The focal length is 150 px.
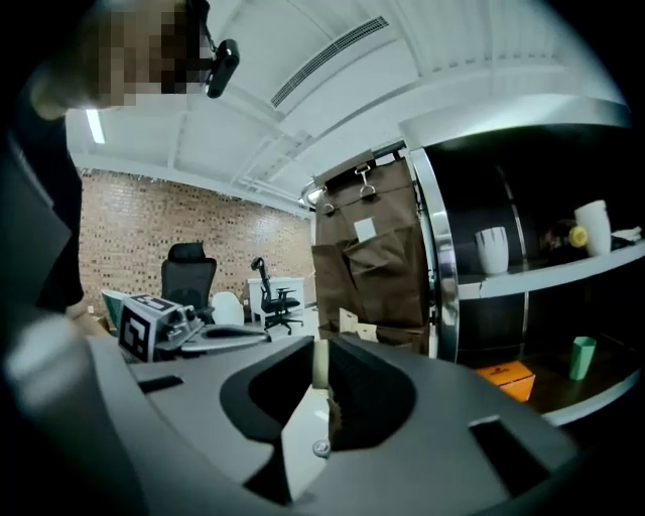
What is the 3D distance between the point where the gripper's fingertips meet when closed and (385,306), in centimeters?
19.3

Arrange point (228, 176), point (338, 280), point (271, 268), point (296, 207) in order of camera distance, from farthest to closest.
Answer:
point (296, 207) > point (271, 268) > point (228, 176) > point (338, 280)

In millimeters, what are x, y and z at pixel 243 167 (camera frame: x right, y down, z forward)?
(-1548, -1752, 2543)

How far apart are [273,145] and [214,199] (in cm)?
172.0

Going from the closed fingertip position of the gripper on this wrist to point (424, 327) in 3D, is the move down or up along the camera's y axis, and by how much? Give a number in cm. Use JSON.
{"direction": "down", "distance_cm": 7.1}

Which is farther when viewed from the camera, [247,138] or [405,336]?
[247,138]

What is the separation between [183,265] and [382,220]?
5.232 ft

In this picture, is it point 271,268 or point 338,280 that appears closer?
point 338,280

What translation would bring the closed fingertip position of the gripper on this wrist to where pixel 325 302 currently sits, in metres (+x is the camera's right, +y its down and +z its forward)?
(0.014, 0.064, 0.267)

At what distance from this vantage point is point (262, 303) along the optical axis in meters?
2.356

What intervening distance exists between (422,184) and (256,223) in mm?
3748

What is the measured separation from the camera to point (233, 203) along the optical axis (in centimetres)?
306.4

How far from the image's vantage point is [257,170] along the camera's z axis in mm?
2811

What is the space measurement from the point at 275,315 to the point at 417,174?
277.2cm

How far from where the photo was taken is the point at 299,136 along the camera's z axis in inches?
84.11

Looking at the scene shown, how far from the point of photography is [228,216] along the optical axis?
2.947 metres

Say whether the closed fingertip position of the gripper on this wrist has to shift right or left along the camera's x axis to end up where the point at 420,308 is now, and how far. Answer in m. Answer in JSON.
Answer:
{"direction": "right", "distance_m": 0.173}

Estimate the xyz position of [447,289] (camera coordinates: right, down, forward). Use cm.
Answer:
(18.0, 4.7, 17.8)

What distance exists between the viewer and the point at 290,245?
13.534 ft

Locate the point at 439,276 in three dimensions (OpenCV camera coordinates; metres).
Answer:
(0.171, 0.029, 0.187)

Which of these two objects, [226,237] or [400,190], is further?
[226,237]

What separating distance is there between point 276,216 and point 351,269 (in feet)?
13.154

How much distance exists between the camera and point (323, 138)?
2187 mm

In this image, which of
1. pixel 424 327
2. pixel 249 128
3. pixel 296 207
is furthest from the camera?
pixel 296 207

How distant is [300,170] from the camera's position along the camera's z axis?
2.993 metres

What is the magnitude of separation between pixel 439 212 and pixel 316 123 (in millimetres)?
2373

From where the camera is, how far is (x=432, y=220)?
19.7cm
